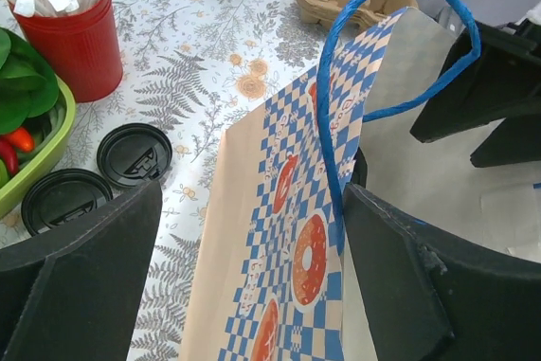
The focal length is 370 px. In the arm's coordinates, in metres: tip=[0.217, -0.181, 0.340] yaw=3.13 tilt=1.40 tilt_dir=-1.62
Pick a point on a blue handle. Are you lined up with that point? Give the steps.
Blue handle: pixel (455, 71)
Spot straight below the gripper: (197, 299)
Error right in the picture: about 0.139 m
Error up in the picture: about 0.105 m
Picture right, in the arm's axes = (cos(yaw), sin(yaw)) = (cos(3.13), sin(3.13)) = (-1.000, 0.012)
Picture up, in the arm's axes = (-sin(yaw), cos(yaw)) = (-0.012, -1.000)
Move = error right * picture right + error up * picture up = 0.139 * (-1.000, 0.012) + 0.105 * (-0.012, -1.000) = (-0.140, -0.103) m
Target = tip + move = (0.217, -0.181) + (-0.140, -0.103) = (0.077, -0.284) m
Length of the move = sqrt((-0.140)^2 + (-0.103)^2) = 0.174 m
Lined up (within 0.02 m)? 0.174 >= 0.02, so no
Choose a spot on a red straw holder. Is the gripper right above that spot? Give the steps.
Red straw holder: pixel (78, 44)
Spot straight below the gripper: (197, 299)
Error right in the picture: about -0.161 m
Error up in the picture: about 0.246 m
Picture right, in the arm's axes = (cos(yaw), sin(yaw)) = (cos(3.13), sin(3.13)) = (-1.000, 0.012)
Picture up, in the arm's axes = (-sin(yaw), cos(yaw)) = (-0.012, -1.000)
Move = error right * picture right + error up * picture up = -0.161 * (-1.000, 0.012) + 0.246 * (-0.012, -1.000) = (0.158, -0.248) m
Target = tip + move = (0.217, -0.181) + (0.158, -0.248) = (0.375, -0.429) m
Length of the move = sqrt(0.158^2 + (-0.248)^2) = 0.294 m
Lined up (within 0.02 m)? 0.294 >= 0.02, so no
